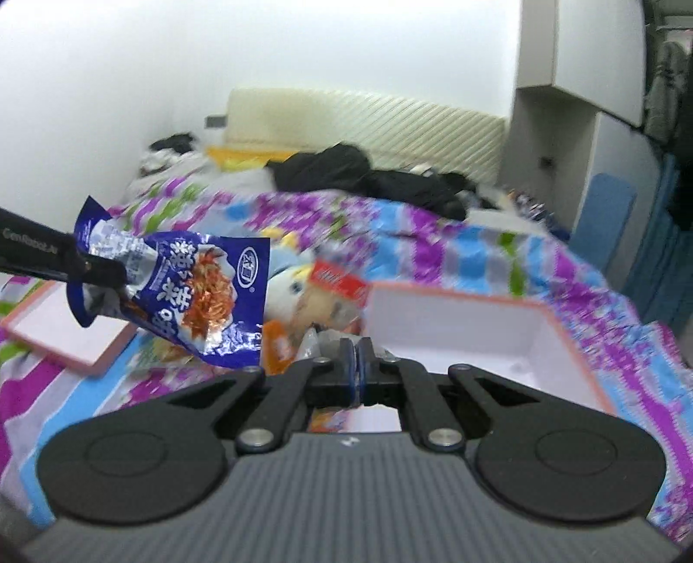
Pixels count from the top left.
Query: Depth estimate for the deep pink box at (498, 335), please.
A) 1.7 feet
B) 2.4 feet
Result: A)
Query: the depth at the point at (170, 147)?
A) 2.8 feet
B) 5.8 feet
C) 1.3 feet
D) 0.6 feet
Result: B)
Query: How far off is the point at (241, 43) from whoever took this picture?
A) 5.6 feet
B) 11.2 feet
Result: A)
